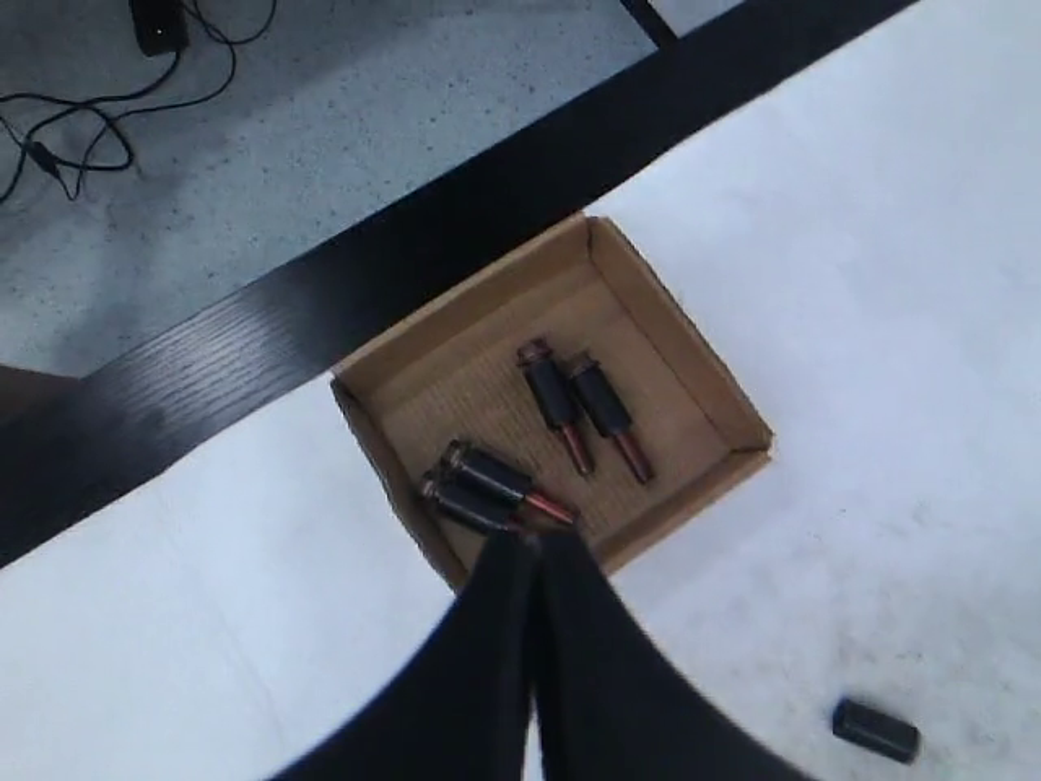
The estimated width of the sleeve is 2cm.
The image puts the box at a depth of 41cm.
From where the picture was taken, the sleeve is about 37cm away.
